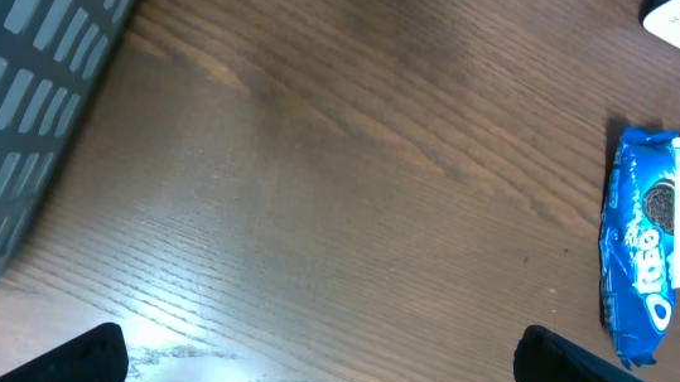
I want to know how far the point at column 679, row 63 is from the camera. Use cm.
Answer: 38.1cm
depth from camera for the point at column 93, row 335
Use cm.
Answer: 8.4cm
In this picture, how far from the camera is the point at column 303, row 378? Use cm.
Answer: 30.6cm
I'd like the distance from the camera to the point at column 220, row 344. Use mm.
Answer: 290mm
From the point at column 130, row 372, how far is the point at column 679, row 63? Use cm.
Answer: 52.0cm
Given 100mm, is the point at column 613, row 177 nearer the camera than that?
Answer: nope
